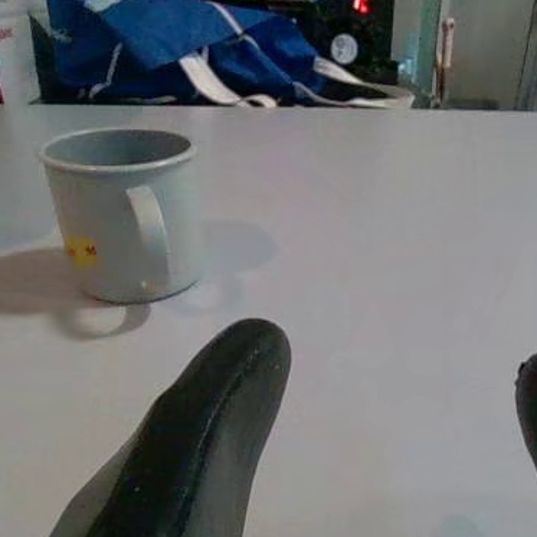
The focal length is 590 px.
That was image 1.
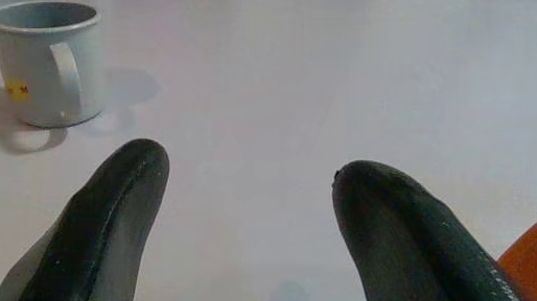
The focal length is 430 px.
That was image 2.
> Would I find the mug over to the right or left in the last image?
left
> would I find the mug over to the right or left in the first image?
left
